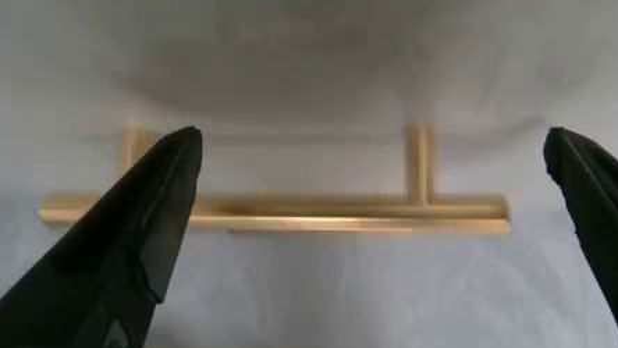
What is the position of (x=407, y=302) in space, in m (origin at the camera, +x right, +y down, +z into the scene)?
(0.118, 0.153, 0.546)

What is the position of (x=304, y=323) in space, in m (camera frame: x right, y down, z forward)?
(-0.004, 0.176, 0.550)

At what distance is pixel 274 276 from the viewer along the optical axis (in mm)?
563

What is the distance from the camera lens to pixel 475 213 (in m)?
0.17

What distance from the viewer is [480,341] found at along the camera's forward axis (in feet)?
1.75

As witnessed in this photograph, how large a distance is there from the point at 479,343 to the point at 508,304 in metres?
0.06

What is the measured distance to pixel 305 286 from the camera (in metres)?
0.56

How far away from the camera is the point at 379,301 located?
548mm

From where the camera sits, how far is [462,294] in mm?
543

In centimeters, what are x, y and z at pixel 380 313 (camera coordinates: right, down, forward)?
(8.6, 16.5, 54.6)

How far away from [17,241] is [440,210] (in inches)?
23.01

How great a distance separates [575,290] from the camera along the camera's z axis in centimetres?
53.5

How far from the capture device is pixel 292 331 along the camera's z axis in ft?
1.80

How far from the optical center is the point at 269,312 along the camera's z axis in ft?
1.82
